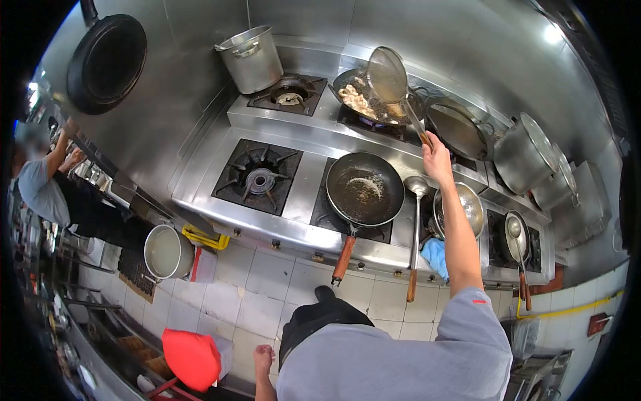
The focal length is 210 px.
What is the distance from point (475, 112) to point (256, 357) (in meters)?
1.395

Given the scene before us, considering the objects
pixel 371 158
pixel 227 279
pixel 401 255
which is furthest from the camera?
pixel 227 279

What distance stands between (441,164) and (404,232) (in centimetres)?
38.7

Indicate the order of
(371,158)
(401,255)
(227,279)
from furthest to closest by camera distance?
(227,279)
(371,158)
(401,255)

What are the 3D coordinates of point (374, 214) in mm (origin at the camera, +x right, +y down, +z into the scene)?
(195, 51, 725)

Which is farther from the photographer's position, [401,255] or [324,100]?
[324,100]

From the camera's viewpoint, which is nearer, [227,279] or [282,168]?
[282,168]

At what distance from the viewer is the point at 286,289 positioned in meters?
1.304

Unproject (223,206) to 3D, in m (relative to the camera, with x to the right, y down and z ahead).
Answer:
(-0.368, 0.023, 0.717)

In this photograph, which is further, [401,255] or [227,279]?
[227,279]

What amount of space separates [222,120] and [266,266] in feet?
3.191

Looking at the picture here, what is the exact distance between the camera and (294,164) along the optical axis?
0.809 m

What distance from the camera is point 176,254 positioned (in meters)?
0.792

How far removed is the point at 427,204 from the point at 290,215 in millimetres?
562

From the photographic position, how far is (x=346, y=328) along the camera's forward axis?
16.93 inches

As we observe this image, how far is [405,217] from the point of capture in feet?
2.493

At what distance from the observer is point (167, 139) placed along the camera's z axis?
2.107 ft

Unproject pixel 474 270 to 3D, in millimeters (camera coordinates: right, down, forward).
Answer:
(320, 144, 319)

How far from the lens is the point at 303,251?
1387mm

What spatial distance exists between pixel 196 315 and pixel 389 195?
1485mm

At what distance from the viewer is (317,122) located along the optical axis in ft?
2.618

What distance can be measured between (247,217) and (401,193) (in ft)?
1.849

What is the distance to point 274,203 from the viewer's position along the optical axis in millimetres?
724
